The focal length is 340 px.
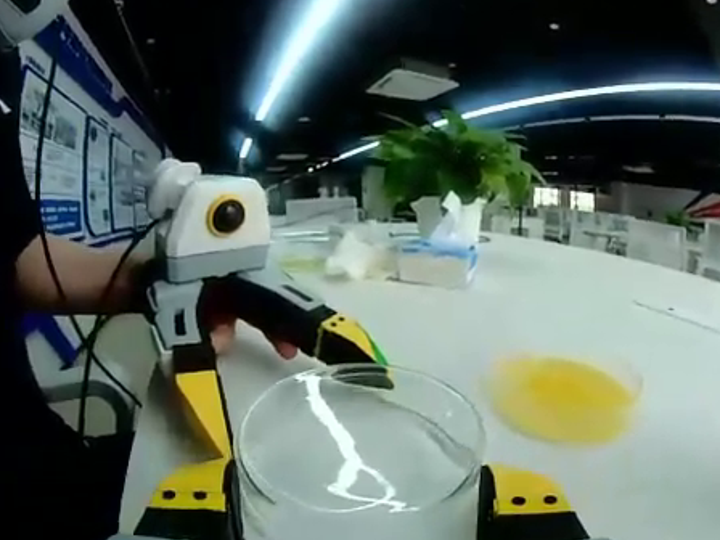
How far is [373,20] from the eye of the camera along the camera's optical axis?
2.709m

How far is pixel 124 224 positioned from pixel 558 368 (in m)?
4.294

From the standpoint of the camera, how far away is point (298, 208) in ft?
6.721

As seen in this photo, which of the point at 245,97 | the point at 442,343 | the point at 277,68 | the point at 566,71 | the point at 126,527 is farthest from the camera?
the point at 245,97

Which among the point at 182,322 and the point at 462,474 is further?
the point at 182,322

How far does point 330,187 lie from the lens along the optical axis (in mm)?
5686

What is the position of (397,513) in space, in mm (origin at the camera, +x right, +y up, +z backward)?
(13, -86, -99)

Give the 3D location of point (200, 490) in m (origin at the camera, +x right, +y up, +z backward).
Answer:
(-0.045, -0.059, -0.071)

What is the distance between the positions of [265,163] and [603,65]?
18.068 ft

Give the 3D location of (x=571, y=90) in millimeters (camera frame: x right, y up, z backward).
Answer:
(2691, 2417, -3362)

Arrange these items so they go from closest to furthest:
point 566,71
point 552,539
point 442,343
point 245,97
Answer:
point 552,539
point 442,343
point 566,71
point 245,97

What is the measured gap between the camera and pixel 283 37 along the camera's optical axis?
9.862ft

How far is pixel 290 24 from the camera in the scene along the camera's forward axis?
2.762 m

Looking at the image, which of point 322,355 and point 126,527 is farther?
point 322,355

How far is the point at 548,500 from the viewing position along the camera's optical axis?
0.068m

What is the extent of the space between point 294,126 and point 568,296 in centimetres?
599.6

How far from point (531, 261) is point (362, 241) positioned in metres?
0.388

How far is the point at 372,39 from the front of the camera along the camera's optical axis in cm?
308.9

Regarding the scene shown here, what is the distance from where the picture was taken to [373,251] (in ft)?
1.807

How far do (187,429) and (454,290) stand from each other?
14.26 inches

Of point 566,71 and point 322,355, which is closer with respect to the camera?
point 322,355

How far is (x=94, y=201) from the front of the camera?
7.822 ft

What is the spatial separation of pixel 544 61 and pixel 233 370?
4.289 metres
